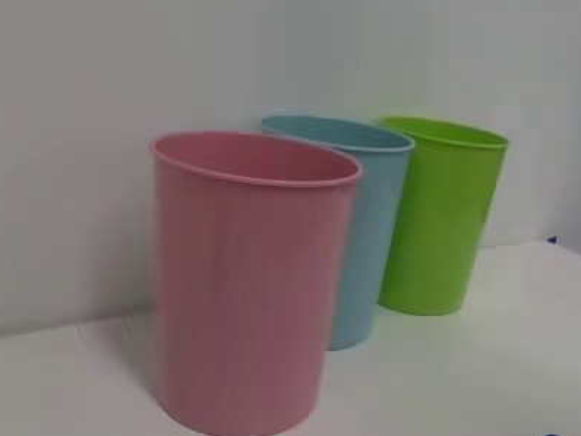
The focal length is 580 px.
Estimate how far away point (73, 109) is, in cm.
52.3
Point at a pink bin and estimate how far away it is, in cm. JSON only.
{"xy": [252, 286], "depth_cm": 41.7}
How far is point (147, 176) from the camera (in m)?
0.591
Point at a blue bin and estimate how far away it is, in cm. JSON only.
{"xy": [365, 227], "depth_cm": 57.3}
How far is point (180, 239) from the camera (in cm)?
41.2
